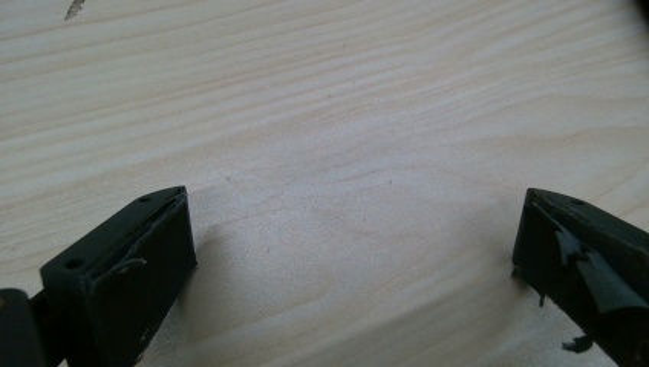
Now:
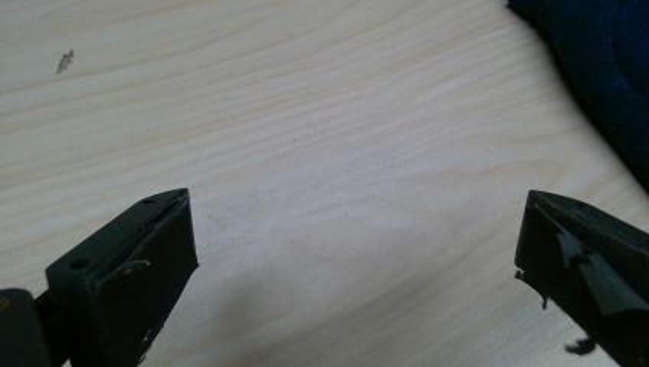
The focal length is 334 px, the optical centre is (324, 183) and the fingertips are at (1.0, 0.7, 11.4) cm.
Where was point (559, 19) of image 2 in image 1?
out of view
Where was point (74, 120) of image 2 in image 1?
[80, 68]
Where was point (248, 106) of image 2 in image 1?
[276, 57]
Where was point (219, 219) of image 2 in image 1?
[239, 182]
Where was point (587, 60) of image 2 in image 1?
out of view
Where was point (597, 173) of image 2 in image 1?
out of view
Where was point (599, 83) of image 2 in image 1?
out of view
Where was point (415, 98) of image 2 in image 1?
[473, 53]
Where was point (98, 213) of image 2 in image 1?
[100, 170]
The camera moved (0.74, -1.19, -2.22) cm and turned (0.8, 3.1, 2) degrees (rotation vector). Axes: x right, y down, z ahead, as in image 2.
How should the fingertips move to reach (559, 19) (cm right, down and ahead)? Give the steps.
In image 1: out of view, so can't triangulate
Depth: about 16.2 cm
Right of the camera: about 11.5 cm
Down from the camera: about -8.1 cm
From the fingertips = (right, down, depth) - fingertips = (11.5, -8.1, 16.2) - (1.0, 0.7, 11.4) = (10.5, -8.8, 4.8) cm
Between the fingers? no
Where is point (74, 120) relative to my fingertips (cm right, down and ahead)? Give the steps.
In image 1: (80, 68)
Lens distortion: small
Without the rotation = (80, 68) rotated by (-0.8, -3.1, -2) degrees = (48, 78)
Shift in y = 78 - 120 = -42 px
Pixels from centre = 78 - 183 = -105 px
Depth = (focal length * move down - pixels from centre * move ahead) / shift = (334 * (-1.19) - (-105) * (-2.22)) / (-42) = (-397.46 - 233.1) / (-42) = -630.56 / (-42) = 15.0 cm
Right of the camera: about -11.4 cm
Down from the camera: about -2.9 cm
From the fingertips = (right, down, depth) - fingertips = (-11.4, -2.9, 15.0) - (1.0, 0.7, 11.4) = (-12.4, -3.6, 3.6) cm
Between the fingers? no
